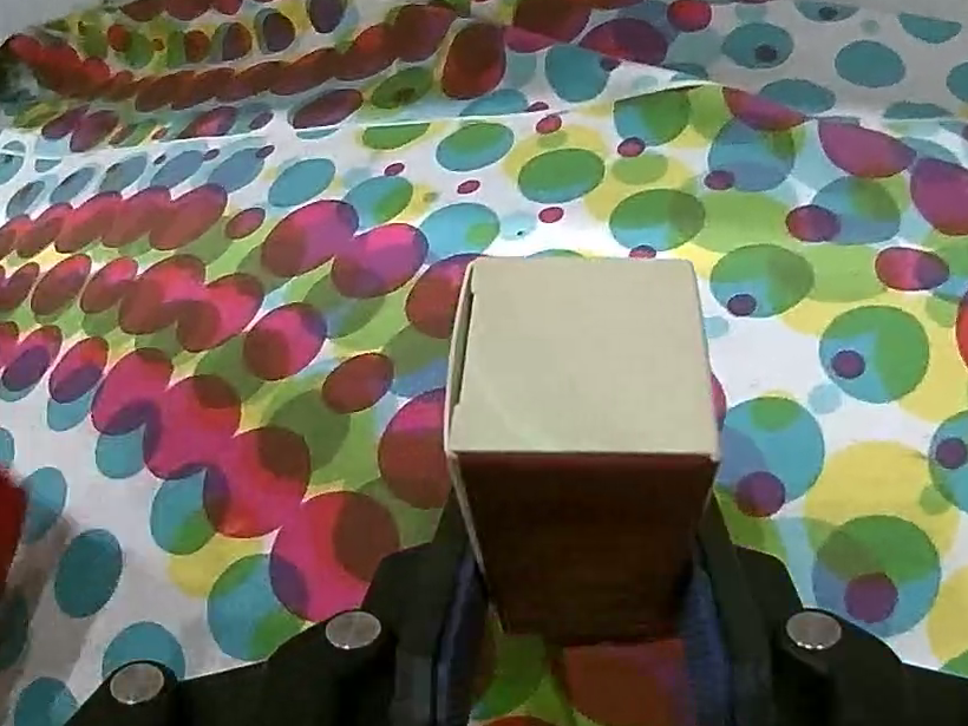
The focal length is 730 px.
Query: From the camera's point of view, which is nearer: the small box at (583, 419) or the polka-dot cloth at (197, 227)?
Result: The small box
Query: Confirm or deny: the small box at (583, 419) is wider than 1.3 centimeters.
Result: Yes
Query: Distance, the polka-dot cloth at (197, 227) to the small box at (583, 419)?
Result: About 20.0 centimeters
